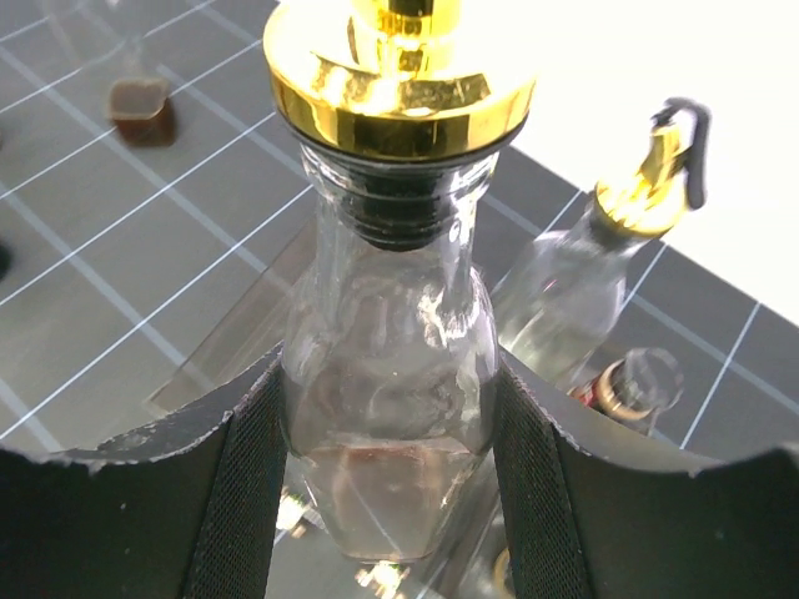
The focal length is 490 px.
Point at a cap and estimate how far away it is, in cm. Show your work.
Pixel: (381, 80)
Opposite edges: (271, 81), (534, 81)
Apparent size = 534 - 271 = 263 px
True size ≈ 3.5 cm
Depth = focal length × true size / apparent size = 490 × 3.5 / 263 = 6.5 cm
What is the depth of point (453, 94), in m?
0.060
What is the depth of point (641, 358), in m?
0.324
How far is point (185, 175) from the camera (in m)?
0.501
